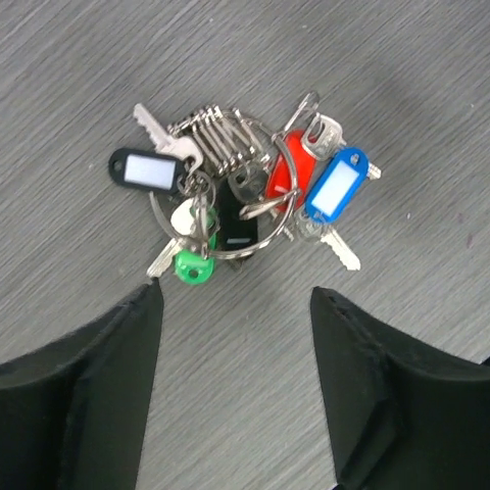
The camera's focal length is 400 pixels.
Suppose the silver key near (182,147) stays put and the red-headed key near (278,188) gets nudged toward it. Seen from the camera, does the red-headed key near (278,188) slide right or left?
left

If objects are stored in an array ordered by image column, with index 0 at the left, which gets index 0: the red-headed key near (278,188) or the silver key near (182,147)?
the silver key

